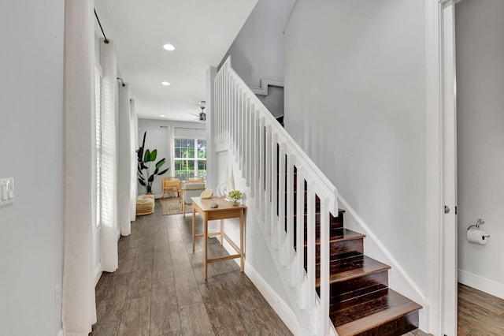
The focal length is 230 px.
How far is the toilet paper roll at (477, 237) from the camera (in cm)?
202.5
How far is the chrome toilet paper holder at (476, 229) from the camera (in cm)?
207.4
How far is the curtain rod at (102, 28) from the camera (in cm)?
234.6
